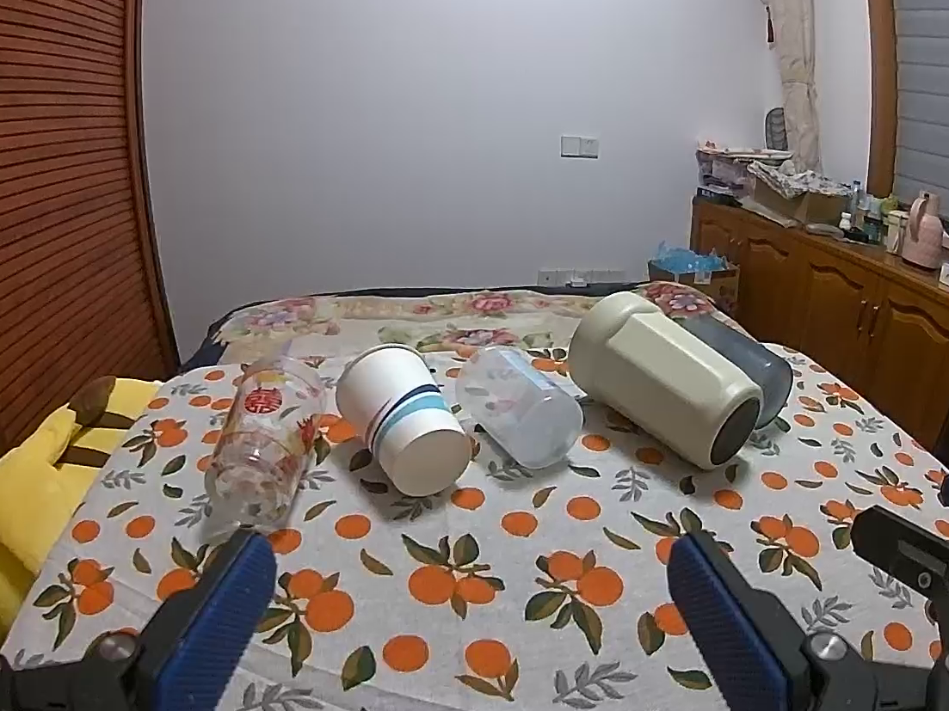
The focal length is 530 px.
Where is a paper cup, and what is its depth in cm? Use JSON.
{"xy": [390, 398], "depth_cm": 31.7}
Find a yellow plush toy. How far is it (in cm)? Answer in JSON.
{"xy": [27, 499], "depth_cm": 37.4}
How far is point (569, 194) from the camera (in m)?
2.205
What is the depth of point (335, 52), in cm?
175.9
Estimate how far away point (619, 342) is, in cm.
36.9
